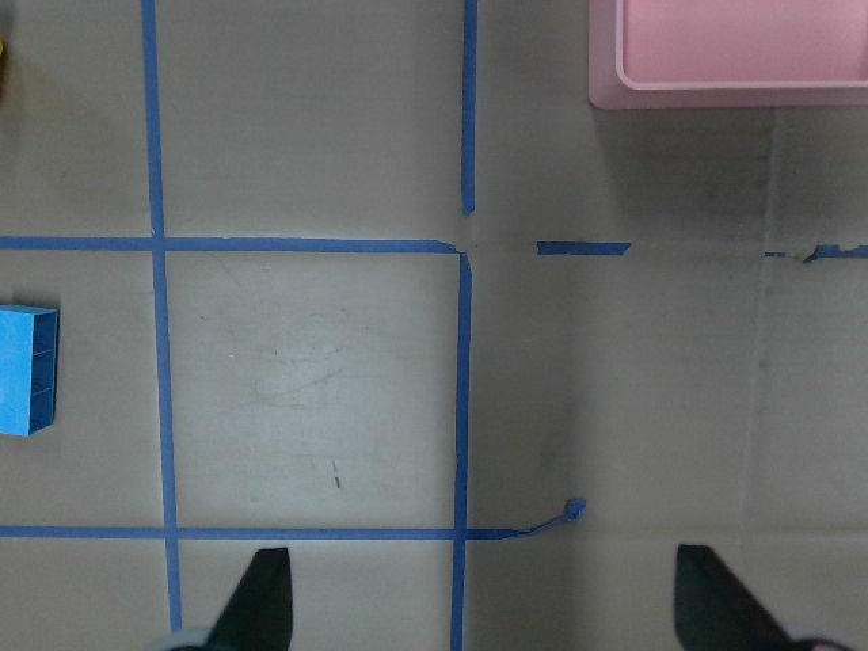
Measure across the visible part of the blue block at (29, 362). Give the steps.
True span ≈ 9.9 cm
Edges: (29, 307), (29, 436)
Span in the image = 436 − 307 = 129 px
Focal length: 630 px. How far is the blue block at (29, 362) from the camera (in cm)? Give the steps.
Distance from the camera = focal length × true span / span in the image = 630 × 9.9 / 129 = 48.3 cm
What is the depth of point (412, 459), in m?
0.520
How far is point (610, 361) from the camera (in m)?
0.511
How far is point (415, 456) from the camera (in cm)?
51.9
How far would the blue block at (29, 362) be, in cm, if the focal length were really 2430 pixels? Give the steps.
Distance from the camera = focal length × true span / span in the image = 2430 × 9.9 / 129 = 186.5 cm
